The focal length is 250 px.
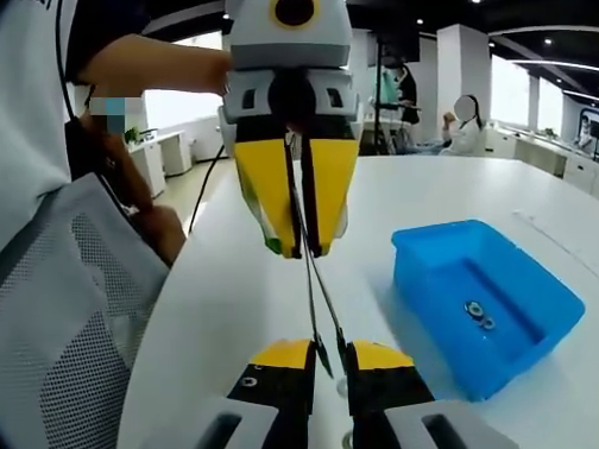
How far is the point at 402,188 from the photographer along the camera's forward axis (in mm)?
477

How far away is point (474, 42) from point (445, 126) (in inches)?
107.65

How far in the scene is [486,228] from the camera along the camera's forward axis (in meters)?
0.22

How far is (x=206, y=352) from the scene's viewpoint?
0.587ft

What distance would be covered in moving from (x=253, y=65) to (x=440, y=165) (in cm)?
66.1

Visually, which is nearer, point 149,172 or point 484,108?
point 149,172

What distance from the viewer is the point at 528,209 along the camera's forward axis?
0.35 m

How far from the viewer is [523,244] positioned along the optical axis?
25.9cm

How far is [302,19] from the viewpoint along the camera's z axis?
0.392 feet

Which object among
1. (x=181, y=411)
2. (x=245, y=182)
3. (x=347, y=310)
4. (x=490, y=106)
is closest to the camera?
(x=245, y=182)

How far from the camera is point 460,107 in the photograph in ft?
5.52

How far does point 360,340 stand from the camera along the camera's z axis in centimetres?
18.1

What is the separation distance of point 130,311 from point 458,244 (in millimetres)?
378

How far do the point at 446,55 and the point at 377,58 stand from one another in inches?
109.81

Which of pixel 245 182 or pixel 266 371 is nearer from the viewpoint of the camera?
pixel 266 371

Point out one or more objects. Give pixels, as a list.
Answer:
- container [509, 356]

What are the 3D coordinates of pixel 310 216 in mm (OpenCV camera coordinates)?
(4, -3, 95)

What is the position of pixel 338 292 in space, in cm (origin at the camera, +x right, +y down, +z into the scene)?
(3.6, 6.6, 23.5)
